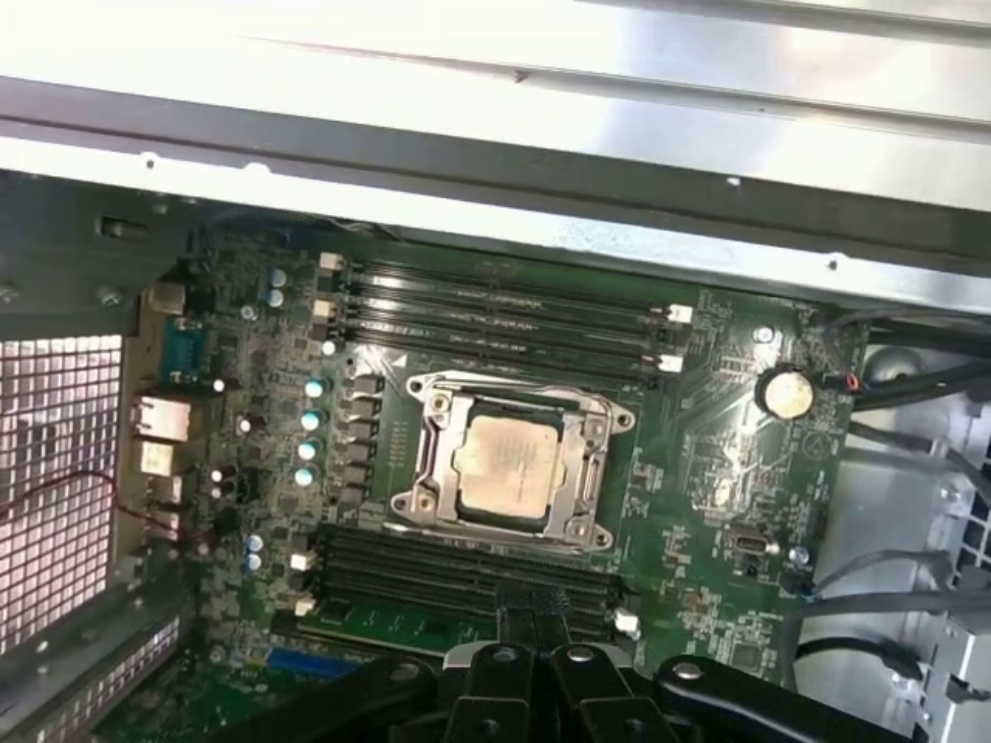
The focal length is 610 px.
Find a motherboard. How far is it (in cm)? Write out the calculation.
Position in the image: (425, 426)
Edges: (138, 444), (814, 556)
Size in pixels = √((814 − 138)² + (556 − 444)²) = 685 px
True size ≈ 30.6 cm
Depth = focal length × true size / size in pixels = 610 × 30.6 / 685 = 27.2 cm
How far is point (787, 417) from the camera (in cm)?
26.4
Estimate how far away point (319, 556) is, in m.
0.28
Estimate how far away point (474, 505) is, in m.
0.28
